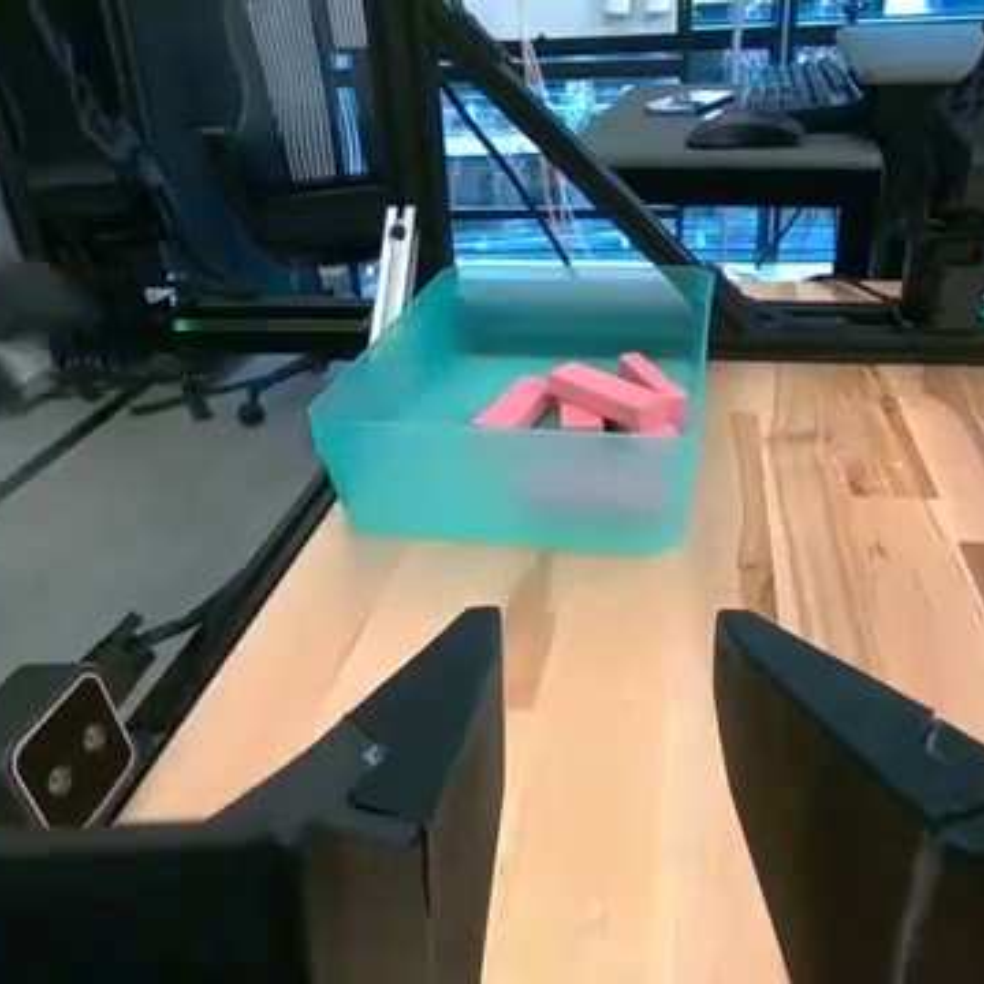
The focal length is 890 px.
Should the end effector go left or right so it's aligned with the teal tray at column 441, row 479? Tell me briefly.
Left for the teal tray at column 441, row 479.

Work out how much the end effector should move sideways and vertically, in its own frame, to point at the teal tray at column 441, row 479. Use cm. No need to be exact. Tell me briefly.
It's 6 cm to the left and 9 cm down.

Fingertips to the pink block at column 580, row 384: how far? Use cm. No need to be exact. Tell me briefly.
43 cm, roughly.

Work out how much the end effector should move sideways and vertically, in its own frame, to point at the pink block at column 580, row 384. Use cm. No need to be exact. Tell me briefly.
It's 1 cm to the right and 7 cm down.

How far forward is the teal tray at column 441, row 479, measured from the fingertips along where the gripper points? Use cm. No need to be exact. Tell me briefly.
Close to 30 cm.

